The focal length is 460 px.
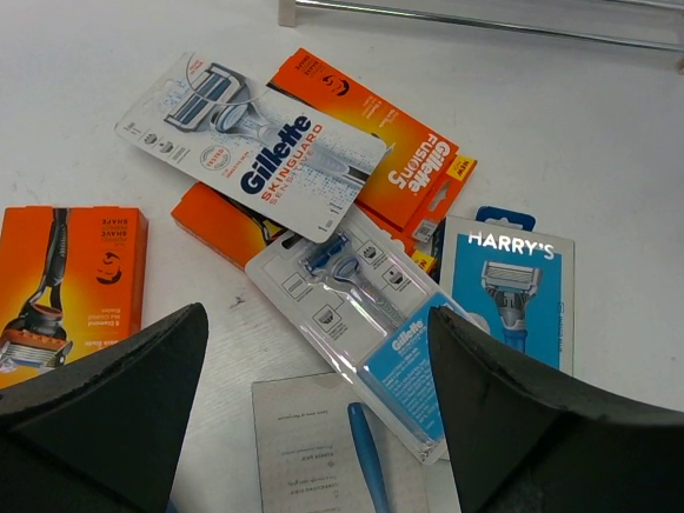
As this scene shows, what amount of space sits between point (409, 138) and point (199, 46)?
0.733 ft

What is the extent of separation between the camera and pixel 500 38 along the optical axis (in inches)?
19.54

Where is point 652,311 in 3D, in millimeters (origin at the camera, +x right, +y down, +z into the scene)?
(281, 50, 419)

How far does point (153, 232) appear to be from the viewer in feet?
1.257

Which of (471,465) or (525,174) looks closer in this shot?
(471,465)

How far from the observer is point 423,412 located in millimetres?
309

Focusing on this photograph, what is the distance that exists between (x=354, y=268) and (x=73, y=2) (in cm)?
38.4

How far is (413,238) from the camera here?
392 mm

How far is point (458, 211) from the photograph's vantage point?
1.395 ft

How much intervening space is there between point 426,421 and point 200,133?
27.5cm

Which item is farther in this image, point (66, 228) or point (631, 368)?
point (631, 368)

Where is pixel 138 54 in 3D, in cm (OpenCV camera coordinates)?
(-19.3, -19.2, 43.4)

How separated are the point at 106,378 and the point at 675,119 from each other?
1.945ft

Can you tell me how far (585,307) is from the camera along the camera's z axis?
0.412 meters

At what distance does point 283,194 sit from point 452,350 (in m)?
0.252

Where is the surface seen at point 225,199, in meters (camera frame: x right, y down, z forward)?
(-0.094, -0.046, 0.373)

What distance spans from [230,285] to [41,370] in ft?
0.476

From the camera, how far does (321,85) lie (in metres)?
0.420

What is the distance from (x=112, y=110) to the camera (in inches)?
16.27

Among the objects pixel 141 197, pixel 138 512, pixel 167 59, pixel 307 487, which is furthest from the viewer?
pixel 167 59

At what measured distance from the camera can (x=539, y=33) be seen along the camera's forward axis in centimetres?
48.3

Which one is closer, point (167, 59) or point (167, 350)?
point (167, 350)

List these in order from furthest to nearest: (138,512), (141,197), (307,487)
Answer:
(141,197) > (307,487) > (138,512)
